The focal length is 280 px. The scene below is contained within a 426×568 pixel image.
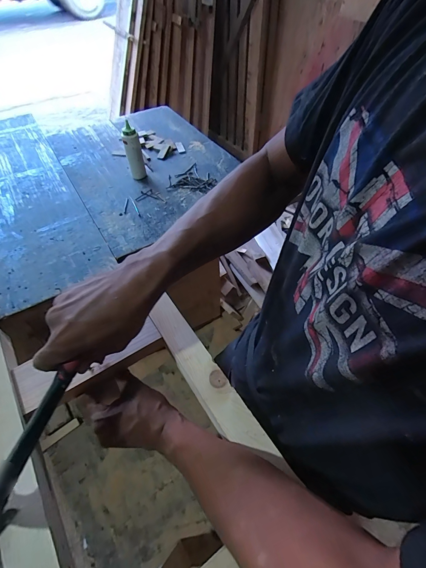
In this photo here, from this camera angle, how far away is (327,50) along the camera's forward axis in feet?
4.464

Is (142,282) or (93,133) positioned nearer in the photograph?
(142,282)

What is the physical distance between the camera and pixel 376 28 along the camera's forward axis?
0.736ft

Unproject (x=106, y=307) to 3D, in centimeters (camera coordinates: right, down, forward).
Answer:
(-10.3, 2.4, 27.4)

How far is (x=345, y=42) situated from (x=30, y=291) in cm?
163.4

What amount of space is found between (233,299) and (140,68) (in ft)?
5.228

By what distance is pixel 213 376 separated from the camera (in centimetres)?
35.4

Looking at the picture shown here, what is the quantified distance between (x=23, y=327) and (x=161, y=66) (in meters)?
1.876

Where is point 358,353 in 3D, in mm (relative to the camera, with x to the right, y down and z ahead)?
(84, 41, 163)

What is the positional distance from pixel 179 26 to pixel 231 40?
33.3 centimetres

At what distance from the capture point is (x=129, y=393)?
361mm

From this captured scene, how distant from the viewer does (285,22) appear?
5.066 ft

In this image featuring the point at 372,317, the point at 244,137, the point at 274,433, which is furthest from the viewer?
the point at 244,137

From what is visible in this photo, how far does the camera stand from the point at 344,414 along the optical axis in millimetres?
181

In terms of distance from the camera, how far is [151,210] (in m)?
0.914

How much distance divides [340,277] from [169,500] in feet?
4.021

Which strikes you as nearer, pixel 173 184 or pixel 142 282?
pixel 142 282

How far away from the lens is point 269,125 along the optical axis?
6.232 feet

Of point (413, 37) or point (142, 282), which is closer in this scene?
point (413, 37)

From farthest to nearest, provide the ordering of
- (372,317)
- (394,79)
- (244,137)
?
(244,137), (394,79), (372,317)

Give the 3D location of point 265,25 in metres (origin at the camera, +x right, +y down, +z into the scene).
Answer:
(0.299, -1.457, 1.637)

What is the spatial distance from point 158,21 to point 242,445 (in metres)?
2.233

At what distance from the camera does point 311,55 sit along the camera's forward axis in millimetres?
1515
